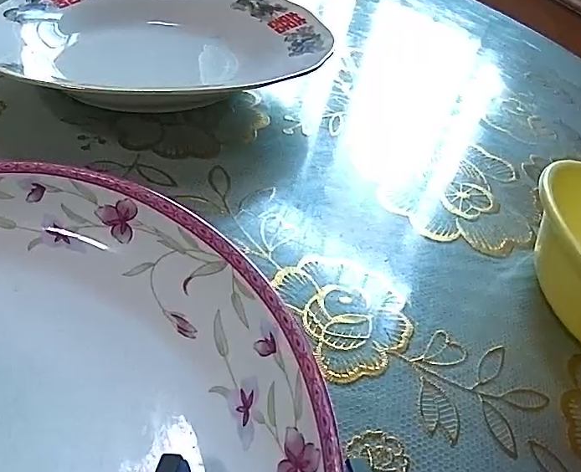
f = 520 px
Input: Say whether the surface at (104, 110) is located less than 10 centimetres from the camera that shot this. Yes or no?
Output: No.
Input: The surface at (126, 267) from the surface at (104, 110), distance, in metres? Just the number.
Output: 0.129
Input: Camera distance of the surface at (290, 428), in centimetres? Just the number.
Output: 12.2
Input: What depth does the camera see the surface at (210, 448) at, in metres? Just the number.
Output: 0.128
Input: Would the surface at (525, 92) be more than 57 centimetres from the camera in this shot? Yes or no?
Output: No.
